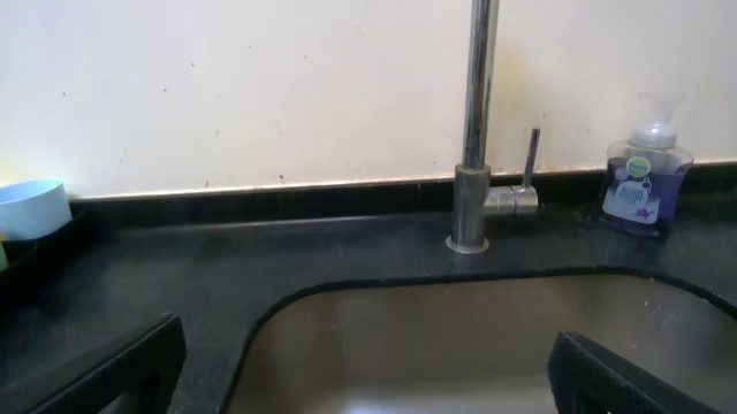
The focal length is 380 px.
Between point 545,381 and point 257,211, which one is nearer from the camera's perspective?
point 545,381

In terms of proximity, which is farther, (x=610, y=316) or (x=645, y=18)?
(x=645, y=18)

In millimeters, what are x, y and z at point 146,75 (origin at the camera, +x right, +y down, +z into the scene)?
(-260, -160, 443)

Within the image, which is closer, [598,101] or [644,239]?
[644,239]

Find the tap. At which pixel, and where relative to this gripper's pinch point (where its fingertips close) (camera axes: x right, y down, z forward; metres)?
(475, 127), offset (0.107, -0.117, 0.275)

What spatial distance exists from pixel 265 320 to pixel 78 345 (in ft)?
0.536

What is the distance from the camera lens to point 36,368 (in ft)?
1.017

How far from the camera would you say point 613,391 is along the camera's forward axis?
74 mm

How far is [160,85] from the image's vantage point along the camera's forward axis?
44.8cm

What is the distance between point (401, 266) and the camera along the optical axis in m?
0.406

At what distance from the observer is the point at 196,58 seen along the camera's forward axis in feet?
1.432

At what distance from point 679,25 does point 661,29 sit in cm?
2.1

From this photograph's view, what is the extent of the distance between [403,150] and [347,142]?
0.074m

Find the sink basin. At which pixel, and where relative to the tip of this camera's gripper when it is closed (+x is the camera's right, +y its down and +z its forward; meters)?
[462, 334], offset (0.103, 0.099, 0.309)

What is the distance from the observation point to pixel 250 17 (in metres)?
0.421

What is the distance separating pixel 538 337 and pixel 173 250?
0.440 meters

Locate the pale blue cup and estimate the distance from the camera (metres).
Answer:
(33, 207), 0.423 metres

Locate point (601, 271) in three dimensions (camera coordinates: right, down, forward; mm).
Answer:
(242, 63, 387)

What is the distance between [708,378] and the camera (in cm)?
31.4

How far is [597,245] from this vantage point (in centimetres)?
42.1
